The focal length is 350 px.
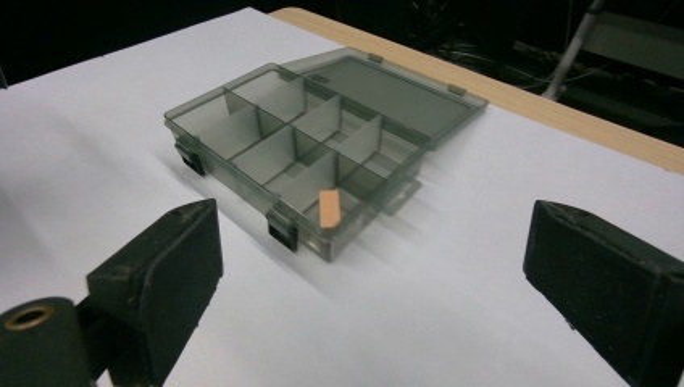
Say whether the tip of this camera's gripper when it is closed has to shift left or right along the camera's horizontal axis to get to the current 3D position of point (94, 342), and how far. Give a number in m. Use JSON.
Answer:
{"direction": "left", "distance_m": 0.048}

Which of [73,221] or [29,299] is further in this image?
[73,221]

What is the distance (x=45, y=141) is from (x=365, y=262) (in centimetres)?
33.0

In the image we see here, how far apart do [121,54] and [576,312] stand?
1.812 ft

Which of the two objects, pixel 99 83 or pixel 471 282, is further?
pixel 99 83

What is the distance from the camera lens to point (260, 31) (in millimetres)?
514

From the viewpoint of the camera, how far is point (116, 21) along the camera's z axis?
2.167 ft

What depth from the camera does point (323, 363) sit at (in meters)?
0.208

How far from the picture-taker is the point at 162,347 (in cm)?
6.2

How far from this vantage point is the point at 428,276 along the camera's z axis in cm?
24.9

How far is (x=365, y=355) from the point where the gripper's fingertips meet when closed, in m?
0.134

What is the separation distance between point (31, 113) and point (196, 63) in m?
0.181

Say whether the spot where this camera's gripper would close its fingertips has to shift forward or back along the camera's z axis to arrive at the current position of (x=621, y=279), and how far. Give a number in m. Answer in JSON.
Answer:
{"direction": "back", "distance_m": 0.047}

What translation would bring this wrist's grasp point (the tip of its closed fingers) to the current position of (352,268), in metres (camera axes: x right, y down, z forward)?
(0.000, 0.045, 0.139)

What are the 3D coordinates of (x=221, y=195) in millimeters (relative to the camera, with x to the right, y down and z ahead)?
(-100, 1, 296)

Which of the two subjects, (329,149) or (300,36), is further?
(300,36)

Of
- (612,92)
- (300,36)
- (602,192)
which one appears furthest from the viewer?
(612,92)

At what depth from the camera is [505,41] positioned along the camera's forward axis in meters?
1.551

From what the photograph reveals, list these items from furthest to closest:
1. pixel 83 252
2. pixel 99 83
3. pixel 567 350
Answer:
pixel 99 83, pixel 83 252, pixel 567 350

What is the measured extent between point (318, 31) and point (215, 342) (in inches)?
19.39

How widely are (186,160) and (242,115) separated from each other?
64 mm

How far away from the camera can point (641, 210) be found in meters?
0.296

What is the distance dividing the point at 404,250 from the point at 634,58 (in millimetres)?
1548

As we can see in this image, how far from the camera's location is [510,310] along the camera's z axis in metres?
0.233

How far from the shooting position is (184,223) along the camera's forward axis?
0.075 m

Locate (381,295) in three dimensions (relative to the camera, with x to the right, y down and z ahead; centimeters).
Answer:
(2.8, 6.9, 23.8)

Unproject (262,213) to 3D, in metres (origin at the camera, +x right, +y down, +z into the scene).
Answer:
(-0.063, 0.016, 0.282)
